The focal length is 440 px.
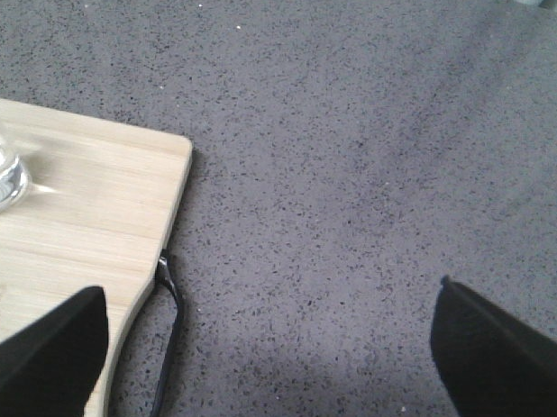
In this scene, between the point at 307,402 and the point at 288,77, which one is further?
the point at 288,77

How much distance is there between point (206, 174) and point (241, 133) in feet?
0.149

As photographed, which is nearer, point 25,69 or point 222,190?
point 222,190

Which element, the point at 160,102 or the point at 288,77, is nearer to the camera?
the point at 160,102

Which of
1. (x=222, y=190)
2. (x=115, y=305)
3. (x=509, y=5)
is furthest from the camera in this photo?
(x=509, y=5)

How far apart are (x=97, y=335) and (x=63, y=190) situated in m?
0.169

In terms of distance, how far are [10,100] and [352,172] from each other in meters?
0.232

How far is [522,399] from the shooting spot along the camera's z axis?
8.3cm

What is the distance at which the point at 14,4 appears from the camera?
0.353m

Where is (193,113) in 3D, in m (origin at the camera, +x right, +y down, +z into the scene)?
(-0.063, -0.071, 0.324)

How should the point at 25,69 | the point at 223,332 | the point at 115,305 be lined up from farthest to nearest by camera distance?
the point at 25,69, the point at 223,332, the point at 115,305

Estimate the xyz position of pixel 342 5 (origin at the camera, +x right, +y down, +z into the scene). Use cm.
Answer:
(6.3, -20.0, 43.2)

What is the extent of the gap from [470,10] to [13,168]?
456 mm

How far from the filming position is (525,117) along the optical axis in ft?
1.270

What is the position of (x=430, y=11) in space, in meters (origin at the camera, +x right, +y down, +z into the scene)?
(0.157, -0.204, 0.454)

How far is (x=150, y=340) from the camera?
23.5cm

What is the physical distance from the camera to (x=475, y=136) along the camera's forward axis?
14.30 inches

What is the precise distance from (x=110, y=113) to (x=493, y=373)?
289 mm

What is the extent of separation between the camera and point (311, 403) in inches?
9.15

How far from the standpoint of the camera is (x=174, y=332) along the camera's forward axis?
9.12 inches

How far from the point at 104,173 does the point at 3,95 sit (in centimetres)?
11.0

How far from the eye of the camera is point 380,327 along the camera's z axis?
26.1cm

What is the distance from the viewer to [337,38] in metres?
0.403
